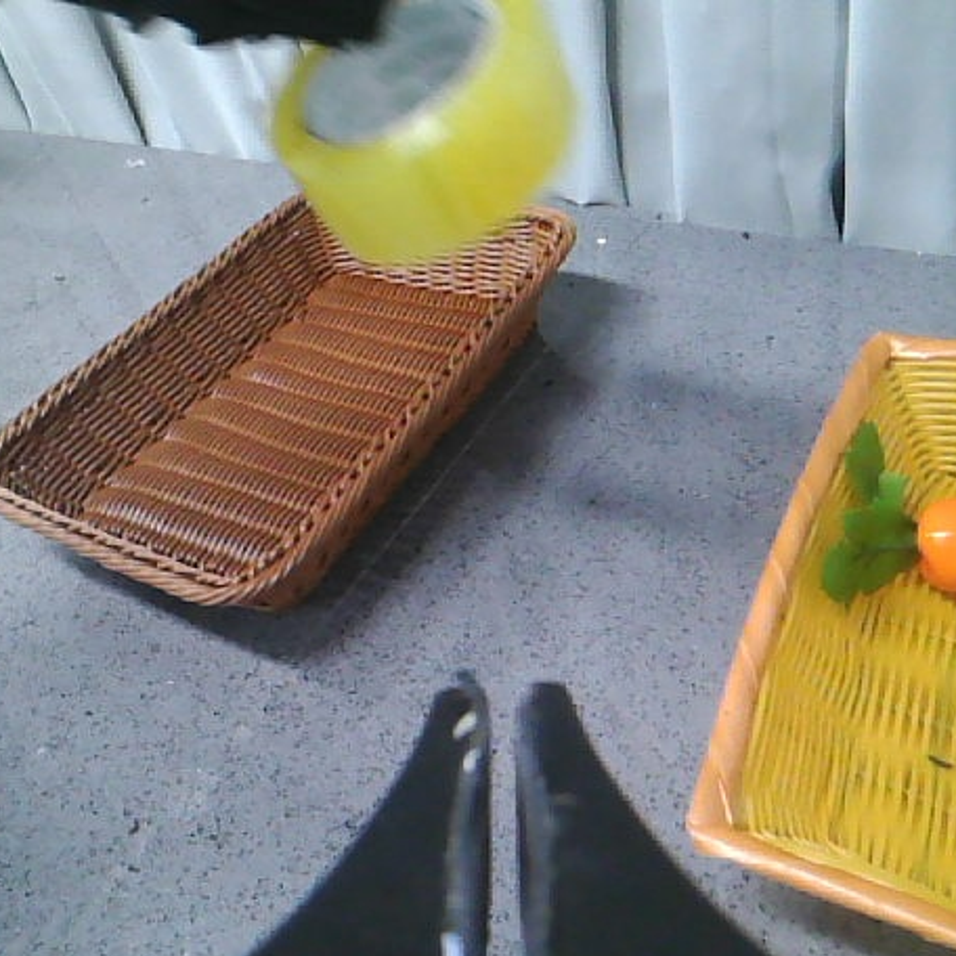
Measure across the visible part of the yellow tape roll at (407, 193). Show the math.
Real size ≈ 8.7 cm
Edges: (298, 178), (568, 86)
Size in the image = sqrt((568 - 298)^2 + (178 - 86)^2) = 285 px
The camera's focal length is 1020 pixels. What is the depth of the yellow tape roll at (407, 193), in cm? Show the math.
Depth = focal length * real size / size in the image = 1020 * 8.7 / 285 = 31.1 cm
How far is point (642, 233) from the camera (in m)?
0.73
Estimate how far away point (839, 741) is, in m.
0.41
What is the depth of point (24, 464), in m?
0.60
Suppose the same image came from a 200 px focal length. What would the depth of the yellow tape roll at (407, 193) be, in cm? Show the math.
Depth = focal length * real size / size in the image = 200 * 8.7 / 285 = 6.1 cm
